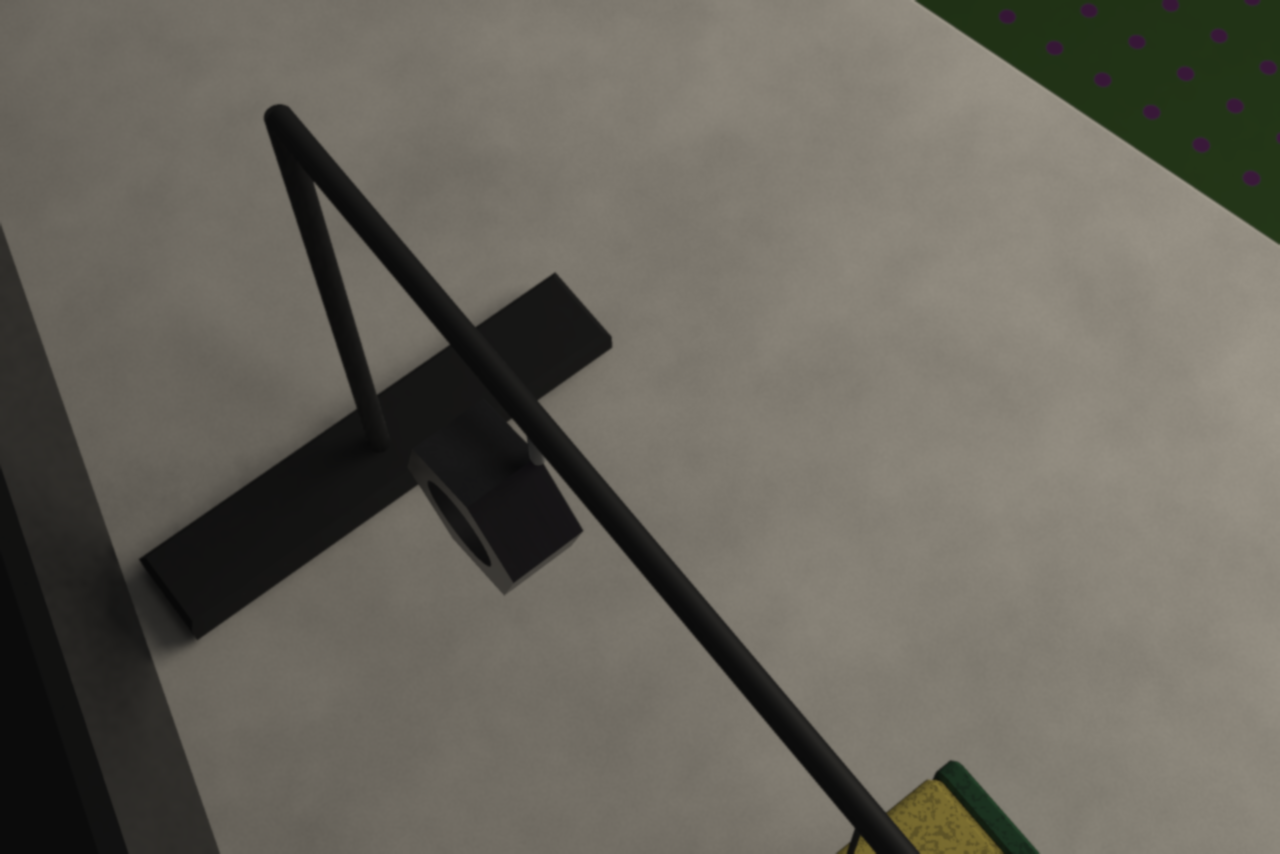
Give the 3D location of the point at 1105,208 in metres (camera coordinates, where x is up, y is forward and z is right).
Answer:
(0.073, 0.708, 0.155)

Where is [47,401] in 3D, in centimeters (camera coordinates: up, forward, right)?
(0.8, 63.9, -17.8)

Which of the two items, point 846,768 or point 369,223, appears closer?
point 846,768

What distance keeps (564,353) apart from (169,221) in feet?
0.476

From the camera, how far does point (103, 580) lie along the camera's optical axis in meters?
0.601

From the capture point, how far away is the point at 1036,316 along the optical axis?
692 millimetres

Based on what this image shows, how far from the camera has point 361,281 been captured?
0.700 meters

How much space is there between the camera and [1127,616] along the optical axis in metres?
0.649

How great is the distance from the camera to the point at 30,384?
0.613 metres

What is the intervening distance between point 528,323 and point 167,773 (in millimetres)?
189

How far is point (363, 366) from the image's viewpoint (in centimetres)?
60.9

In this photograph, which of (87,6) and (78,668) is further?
(87,6)

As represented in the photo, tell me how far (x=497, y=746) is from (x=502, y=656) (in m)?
0.028

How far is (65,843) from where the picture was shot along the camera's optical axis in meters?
0.622

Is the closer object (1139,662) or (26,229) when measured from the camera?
(1139,662)

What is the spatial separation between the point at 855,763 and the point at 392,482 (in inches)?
6.50

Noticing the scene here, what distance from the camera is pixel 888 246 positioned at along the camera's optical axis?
27.68 inches
